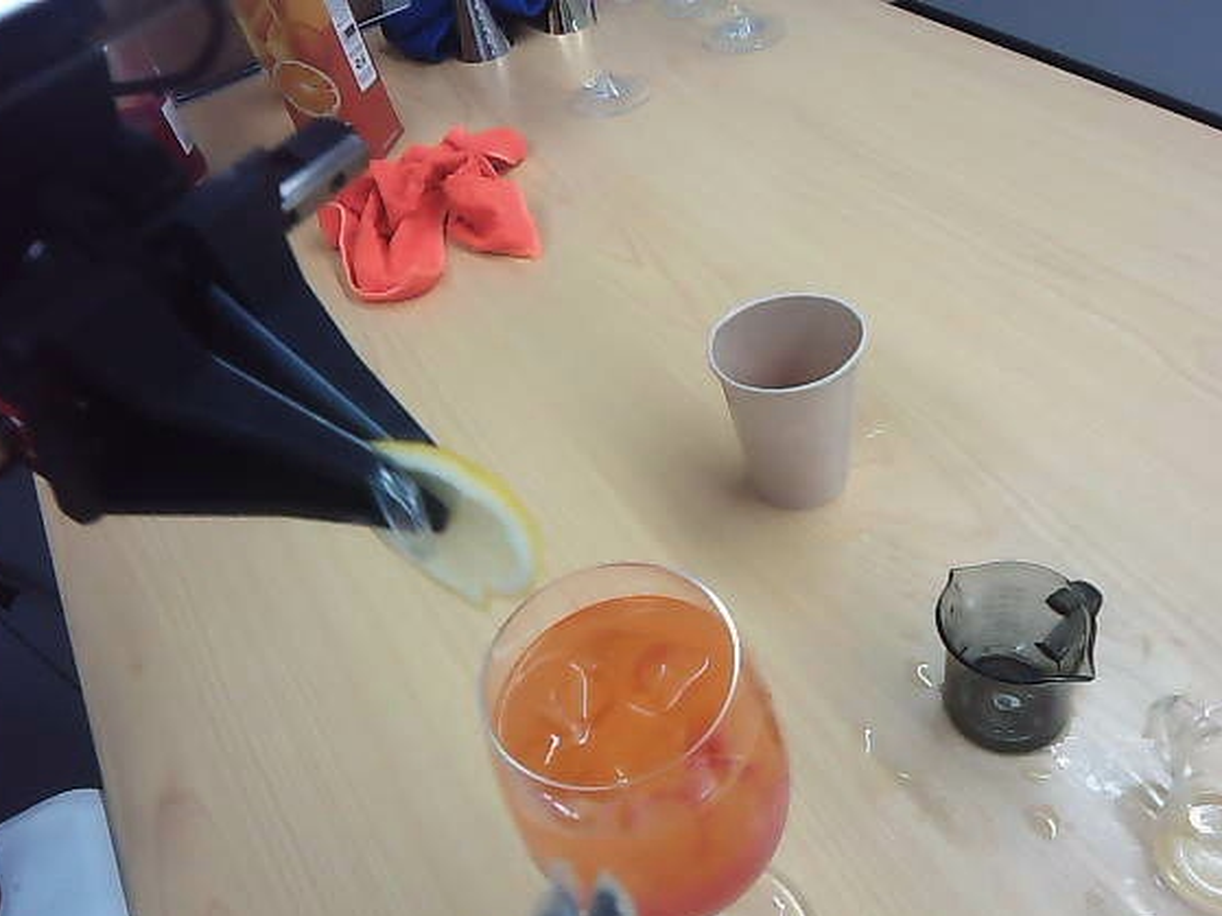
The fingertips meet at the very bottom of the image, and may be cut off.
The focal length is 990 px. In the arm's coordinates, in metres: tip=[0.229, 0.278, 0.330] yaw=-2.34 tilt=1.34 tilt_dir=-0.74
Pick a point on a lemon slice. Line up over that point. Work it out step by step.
Lemon slice: pixel (473, 523)
Spot straight below the gripper: below the image
Offset right in the image ≈ -0.046 m
Offset up in the image ≈ 0.111 m
Image right, in the arm's axes = (cos(yaw), sin(yaw)) = (cos(-2.34), sin(-2.34)) = (-0.696, -0.718)
Image up, in the arm's axes = (-sin(yaw), cos(yaw)) = (0.718, -0.696)
Move = offset right · image right + offset up · image up = -0.046 · (-0.696, -0.718) + 0.111 · (0.718, -0.696) = (0.112, -0.044) m
Goal = tip + move = (0.229, 0.278) + (0.112, -0.044) = (0.341, 0.234) m
Distance to move = √(0.112² + (-0.044)²) = 0.120 m
Lined up already (within 0.02 m)? 0.120 ≥ 0.02, so no
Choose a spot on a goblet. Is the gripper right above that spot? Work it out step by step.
Goblet: pixel (635, 746)
Spot straight below the gripper: below the image
Offset right in the image ≈ -0.019 m
Offset up in the image ≈ 0.090 m
Image right, in the arm's axes = (cos(yaw), sin(yaw)) = (cos(-2.34), sin(-2.34)) = (-0.696, -0.718)
Image up, in the arm's axes = (-sin(yaw), cos(yaw)) = (0.718, -0.696)
Move = offset right · image right + offset up · image up = -0.019 · (-0.696, -0.718) + 0.090 · (0.718, -0.696) = (0.078, -0.049) m
Goal = tip + move = (0.229, 0.278) + (0.078, -0.049) = (0.307, 0.229) m
Distance to move = √(0.078² + (-0.049)²) = 0.092 m
Lined up (within 0.02 m)? 0.092 ≥ 0.02, so no
